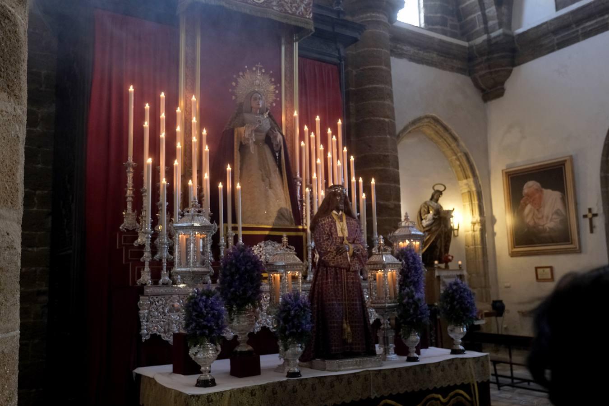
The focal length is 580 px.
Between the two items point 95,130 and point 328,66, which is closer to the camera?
point 95,130

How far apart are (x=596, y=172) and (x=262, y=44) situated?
22.3 ft

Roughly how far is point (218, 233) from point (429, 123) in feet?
21.6

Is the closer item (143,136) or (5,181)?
(5,181)

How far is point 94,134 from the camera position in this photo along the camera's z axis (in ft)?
21.7

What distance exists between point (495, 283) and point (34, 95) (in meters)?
9.57

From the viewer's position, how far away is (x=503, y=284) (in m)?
12.4

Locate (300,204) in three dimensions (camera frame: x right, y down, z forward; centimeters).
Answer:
(-6, 2, 760)

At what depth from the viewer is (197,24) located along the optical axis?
23.9ft

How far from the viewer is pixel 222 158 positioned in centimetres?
715

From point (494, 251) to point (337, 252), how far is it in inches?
332

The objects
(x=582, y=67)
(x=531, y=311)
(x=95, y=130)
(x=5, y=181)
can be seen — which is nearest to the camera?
(x=531, y=311)

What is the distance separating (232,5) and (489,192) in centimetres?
796

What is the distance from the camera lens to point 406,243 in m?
5.96

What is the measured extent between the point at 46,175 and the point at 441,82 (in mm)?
8183

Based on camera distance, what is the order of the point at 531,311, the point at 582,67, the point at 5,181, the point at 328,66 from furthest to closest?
the point at 582,67 > the point at 328,66 > the point at 5,181 > the point at 531,311

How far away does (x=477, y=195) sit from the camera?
41.1ft

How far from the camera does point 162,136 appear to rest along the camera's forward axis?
6.17m

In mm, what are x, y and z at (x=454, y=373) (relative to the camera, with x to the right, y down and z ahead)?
(1331, 1519, 5195)

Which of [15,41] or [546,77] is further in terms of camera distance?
[546,77]

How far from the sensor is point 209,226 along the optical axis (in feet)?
17.2

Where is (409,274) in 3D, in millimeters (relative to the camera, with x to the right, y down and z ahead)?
(990, 679, 5512)

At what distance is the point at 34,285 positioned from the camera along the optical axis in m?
7.19
